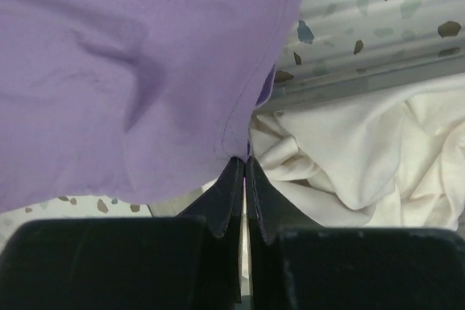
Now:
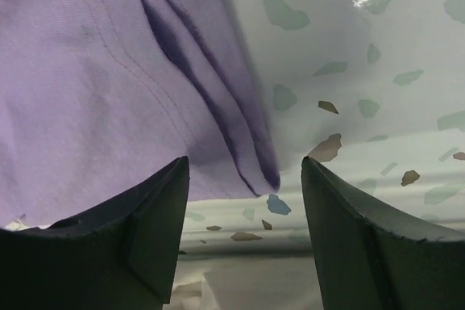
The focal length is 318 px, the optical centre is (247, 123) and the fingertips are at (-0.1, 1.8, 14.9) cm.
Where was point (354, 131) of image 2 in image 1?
out of view
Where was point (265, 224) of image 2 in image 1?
[296, 57]
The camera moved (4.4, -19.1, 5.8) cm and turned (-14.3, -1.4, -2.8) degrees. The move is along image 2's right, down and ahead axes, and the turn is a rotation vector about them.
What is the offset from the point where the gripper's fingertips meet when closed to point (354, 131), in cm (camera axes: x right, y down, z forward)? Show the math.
Match in image 1: out of view, so can't triangulate
Depth by eye ≈ 14.7 cm
Right of the camera = (x - centre x) * depth / focal length = (354 - 247) * 14.7 / 318 = 4.9 cm
Down from the camera = (y - centre y) * depth / focal length = (131 - 123) * 14.7 / 318 = 0.4 cm
Offset = (right, down, depth) - fingertips = (4.9, 0.4, 14.7) - (-0.1, 1.8, 14.9) = (5.0, -1.4, -0.2) cm
If I closed now, would that point be between the fingertips? no
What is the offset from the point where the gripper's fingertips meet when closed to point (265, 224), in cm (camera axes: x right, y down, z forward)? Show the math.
Match in image 1: (296, 57)
Lens distortion: small
Corrected for the turn = (296, 57) rotated by (14.3, 1.4, 2.8) degrees = (314, -30)
Parallax in y = -30 - 224 = -254 px
Pixels from centre = -30 - 123 = -153 px
Depth = (focal length * move down - pixels from centre * move ahead) / parallax = (318 * (-19.1) - (-153) * 5.8) / (-254) = (-6073.8 - (-887.4)) / (-254) = -5186.4 / (-254) = 20.4 cm
Right of the camera = (x - centre x) * depth / focal length = (265 - 247) * 20.4 / 318 = 1.2 cm
Down from the camera = (y - centre y) * depth / focal length = (224 - 123) * 20.4 / 318 = 6.5 cm
Offset = (right, down, depth) - fingertips = (1.2, 6.5, 20.4) - (-0.1, 1.8, 14.9) = (1.3, 4.7, 5.5) cm
If I closed now, would that point be between the fingertips? no
